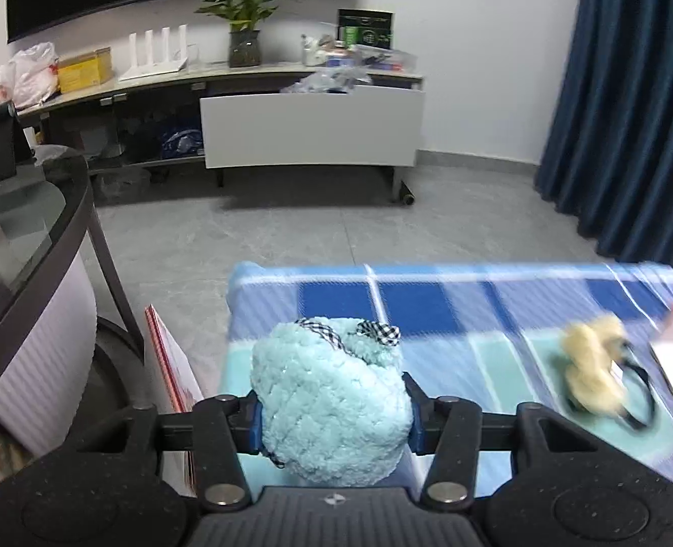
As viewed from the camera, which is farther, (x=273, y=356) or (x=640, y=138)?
(x=640, y=138)

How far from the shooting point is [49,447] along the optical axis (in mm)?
272

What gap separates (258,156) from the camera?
991 mm

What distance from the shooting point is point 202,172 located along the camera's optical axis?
1.37 metres

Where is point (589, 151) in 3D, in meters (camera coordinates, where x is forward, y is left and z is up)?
(1.161, -0.969, 0.484)

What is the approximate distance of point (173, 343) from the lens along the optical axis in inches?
23.43

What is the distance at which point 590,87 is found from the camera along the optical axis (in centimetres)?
110.4

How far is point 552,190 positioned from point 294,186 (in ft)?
3.54

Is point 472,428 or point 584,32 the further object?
point 584,32

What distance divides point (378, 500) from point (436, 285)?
0.887ft

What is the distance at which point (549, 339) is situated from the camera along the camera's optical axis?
26.7cm

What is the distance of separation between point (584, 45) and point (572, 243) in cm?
80.3

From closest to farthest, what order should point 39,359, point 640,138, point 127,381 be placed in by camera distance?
point 39,359 < point 127,381 < point 640,138

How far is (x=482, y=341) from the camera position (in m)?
0.27

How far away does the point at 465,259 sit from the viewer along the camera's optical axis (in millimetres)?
1039

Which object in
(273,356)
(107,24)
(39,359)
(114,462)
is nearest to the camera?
(114,462)

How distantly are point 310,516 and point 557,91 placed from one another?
1853 mm

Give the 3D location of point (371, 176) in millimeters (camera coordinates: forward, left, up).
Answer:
(1407, -135, 373)

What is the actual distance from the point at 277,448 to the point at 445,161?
5.422 ft

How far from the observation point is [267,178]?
134.1cm

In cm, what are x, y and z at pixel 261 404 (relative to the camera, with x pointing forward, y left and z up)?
(10.5, 2.2, -3.9)

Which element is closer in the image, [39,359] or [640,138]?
[39,359]

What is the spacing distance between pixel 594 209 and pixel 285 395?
4.770 ft
